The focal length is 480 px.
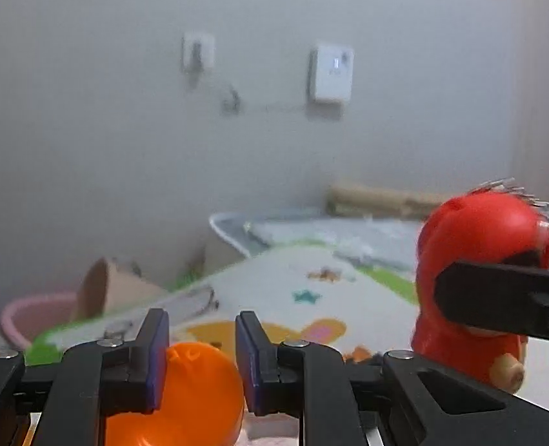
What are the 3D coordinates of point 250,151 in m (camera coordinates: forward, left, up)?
(1.297, 0.063, 0.194)

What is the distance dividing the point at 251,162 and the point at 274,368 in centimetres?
121.8

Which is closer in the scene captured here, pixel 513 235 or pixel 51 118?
pixel 513 235

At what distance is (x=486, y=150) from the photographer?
1744 mm

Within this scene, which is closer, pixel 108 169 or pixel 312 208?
pixel 108 169

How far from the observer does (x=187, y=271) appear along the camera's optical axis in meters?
1.304

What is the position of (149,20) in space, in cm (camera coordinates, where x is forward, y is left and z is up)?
(107.3, 29.1, 49.3)

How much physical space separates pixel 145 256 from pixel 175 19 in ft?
2.022

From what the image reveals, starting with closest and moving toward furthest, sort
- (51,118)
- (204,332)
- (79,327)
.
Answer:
(204,332) < (79,327) < (51,118)

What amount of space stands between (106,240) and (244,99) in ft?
1.694

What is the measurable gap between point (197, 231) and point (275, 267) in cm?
49.1

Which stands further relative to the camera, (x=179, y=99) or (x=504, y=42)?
(x=504, y=42)

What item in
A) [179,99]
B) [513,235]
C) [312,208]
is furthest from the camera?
[312,208]

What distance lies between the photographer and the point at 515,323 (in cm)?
10.5

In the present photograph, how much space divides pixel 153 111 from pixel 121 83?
0.107 m

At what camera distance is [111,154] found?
112.6cm

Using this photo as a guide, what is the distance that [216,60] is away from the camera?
3.877 feet

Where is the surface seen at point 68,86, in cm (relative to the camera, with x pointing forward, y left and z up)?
(102.8, 47.6, 32.3)

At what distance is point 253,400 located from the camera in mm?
105

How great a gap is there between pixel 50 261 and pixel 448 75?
139.2 centimetres

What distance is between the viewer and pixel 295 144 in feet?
4.442

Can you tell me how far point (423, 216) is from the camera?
4.329 feet

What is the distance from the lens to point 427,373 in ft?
0.291
